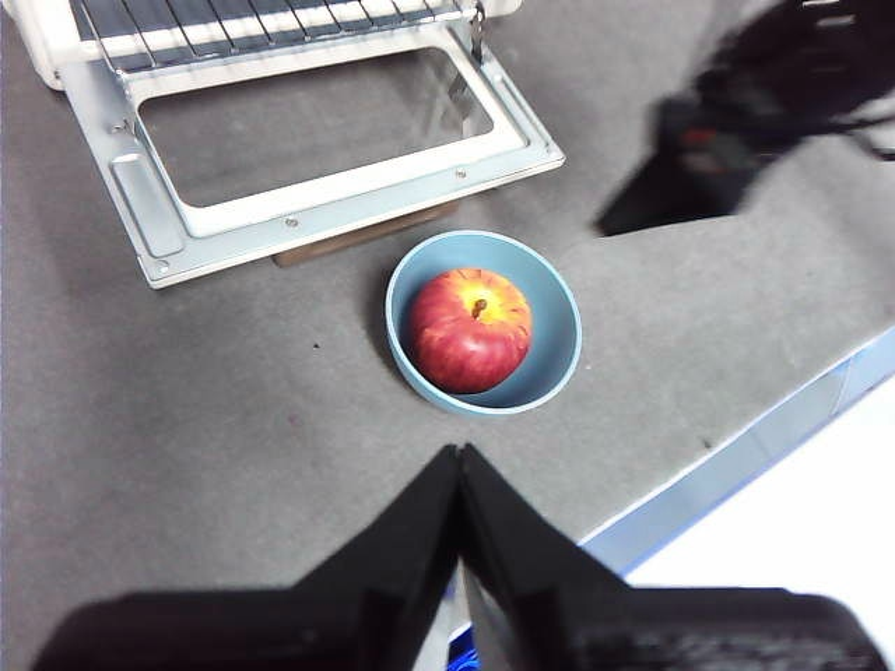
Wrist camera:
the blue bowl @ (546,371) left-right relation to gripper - Right
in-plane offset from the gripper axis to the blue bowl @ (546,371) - Right: 5.3 cm and down: 8.1 cm
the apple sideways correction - Right: 0.7 cm
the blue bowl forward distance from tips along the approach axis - 23.4 cm
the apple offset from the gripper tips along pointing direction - 22.4 cm
